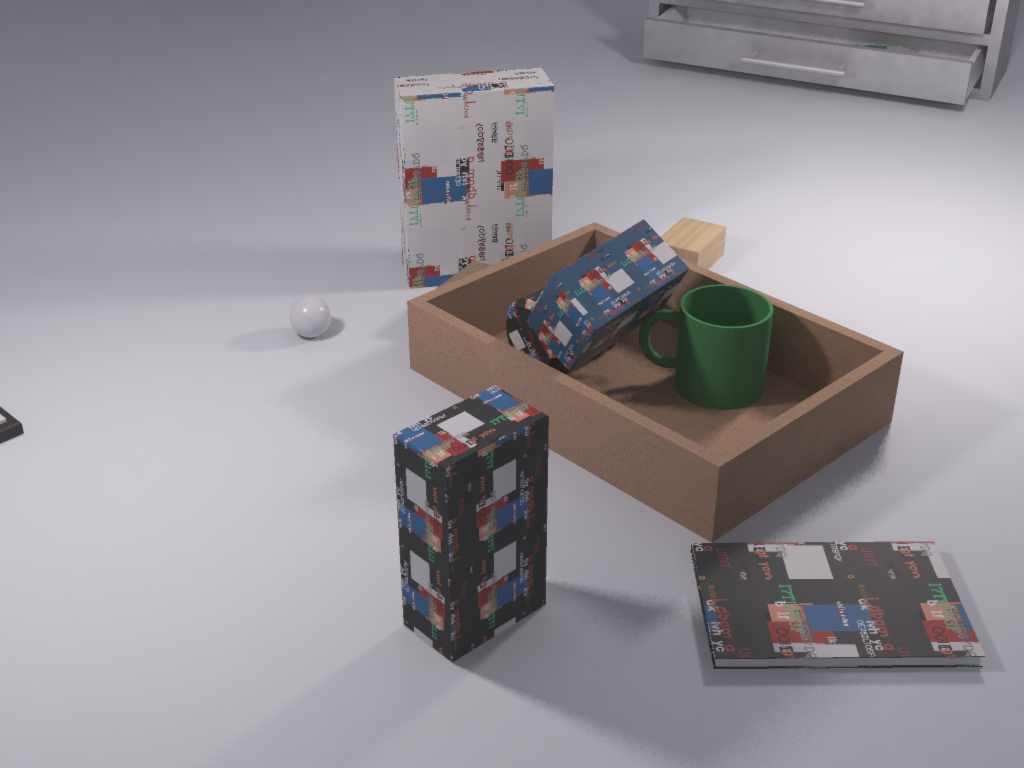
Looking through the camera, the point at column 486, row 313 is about 135 cm away.
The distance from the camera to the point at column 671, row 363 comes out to 128 cm.
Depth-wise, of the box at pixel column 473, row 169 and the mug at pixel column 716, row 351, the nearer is the mug.
